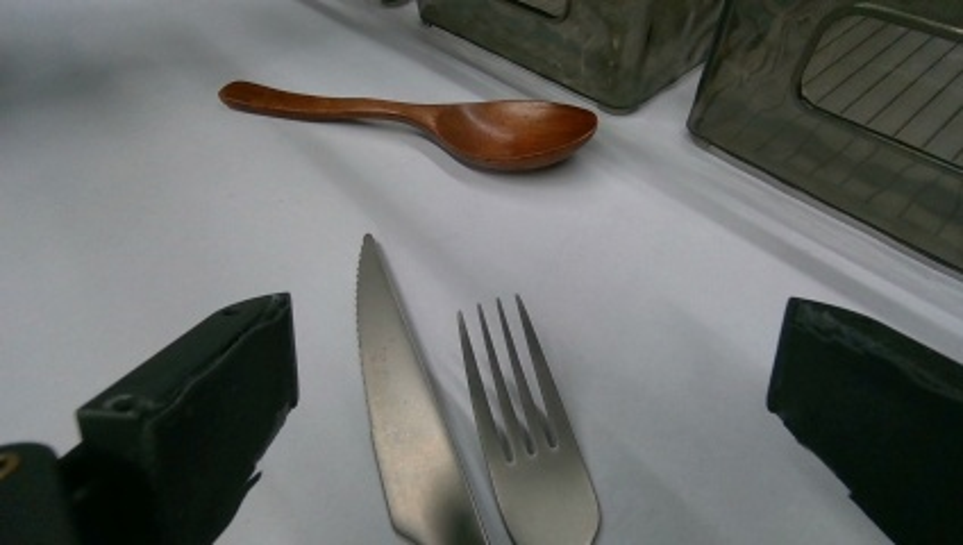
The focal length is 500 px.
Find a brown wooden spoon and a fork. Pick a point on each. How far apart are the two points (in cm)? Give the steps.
Brown wooden spoon: pixel (507, 135), depth ≈ 19.1 cm
Fork: pixel (546, 498), depth ≈ 11.8 cm
Difference in the image plane ≈ 10.8 cm
Depth difference = 19.1 − 11.8 = 7.3 cm
Total distance = √(difference in the image plane² + depth difference²) = √(10.8² + 7.3²) = 13.0 cm
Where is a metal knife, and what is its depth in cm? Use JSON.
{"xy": [430, 500], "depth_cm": 11.9}
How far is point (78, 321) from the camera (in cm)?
16.6
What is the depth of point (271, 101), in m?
0.233
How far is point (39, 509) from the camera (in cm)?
4.6
